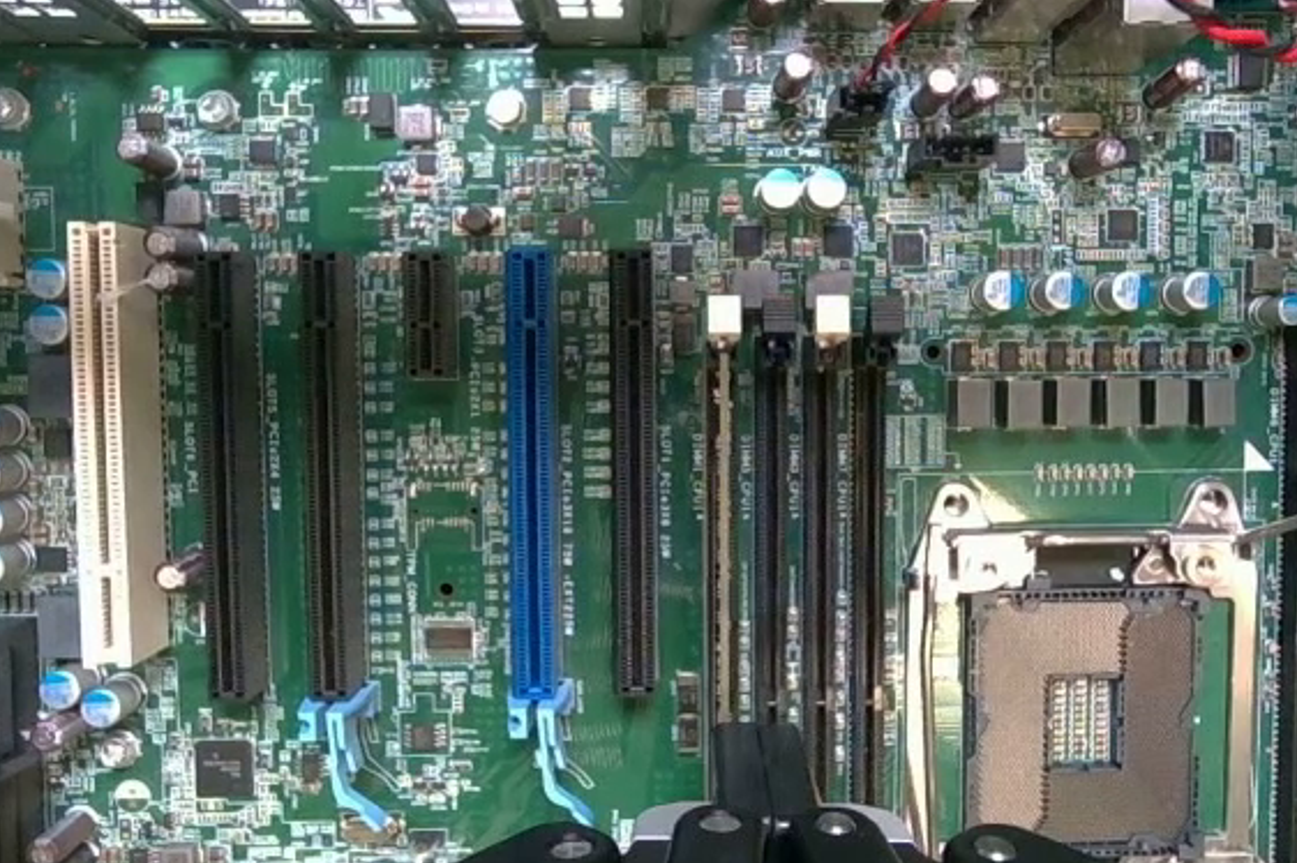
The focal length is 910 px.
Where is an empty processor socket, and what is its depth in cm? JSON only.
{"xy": [1085, 709], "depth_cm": 19.6}
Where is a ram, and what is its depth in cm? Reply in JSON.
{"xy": [725, 538], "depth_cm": 19.3}
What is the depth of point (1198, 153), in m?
0.193
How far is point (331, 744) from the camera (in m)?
0.179
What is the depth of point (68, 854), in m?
0.186
